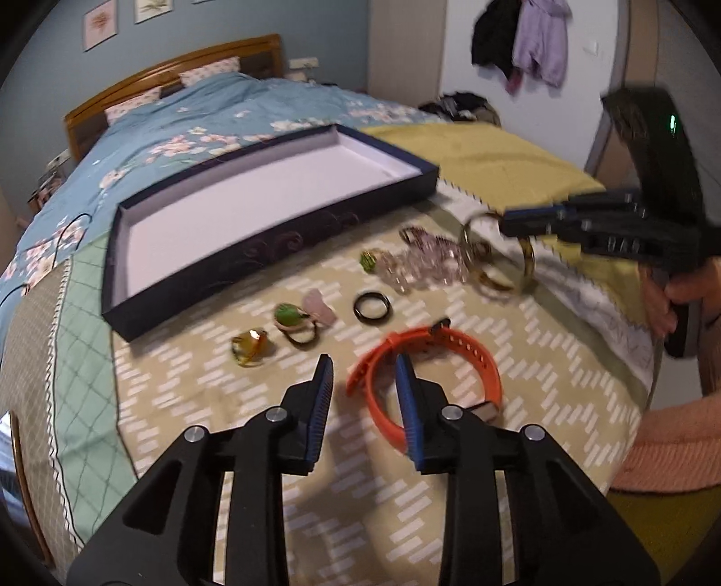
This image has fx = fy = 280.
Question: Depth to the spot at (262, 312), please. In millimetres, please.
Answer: 165 mm

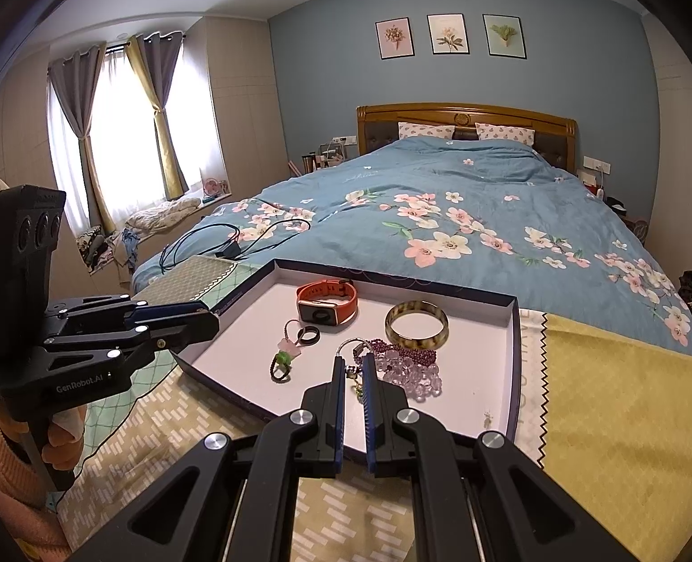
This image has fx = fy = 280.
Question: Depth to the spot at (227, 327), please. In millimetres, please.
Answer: 294 mm

